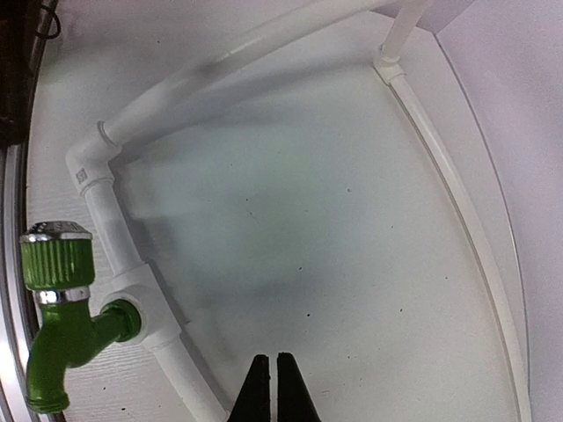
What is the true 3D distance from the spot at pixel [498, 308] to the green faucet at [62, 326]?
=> 52.1 centimetres
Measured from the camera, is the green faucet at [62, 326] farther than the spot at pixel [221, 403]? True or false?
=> false
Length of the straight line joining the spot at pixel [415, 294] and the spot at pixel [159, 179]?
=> 31.0 centimetres
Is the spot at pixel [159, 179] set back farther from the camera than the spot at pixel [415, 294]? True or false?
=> false
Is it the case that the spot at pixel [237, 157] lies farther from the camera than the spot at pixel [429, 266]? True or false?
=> false
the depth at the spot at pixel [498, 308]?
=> 36.6 centimetres
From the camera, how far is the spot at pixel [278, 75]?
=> 33.8 centimetres
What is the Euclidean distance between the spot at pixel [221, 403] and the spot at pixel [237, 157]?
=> 23.3 centimetres
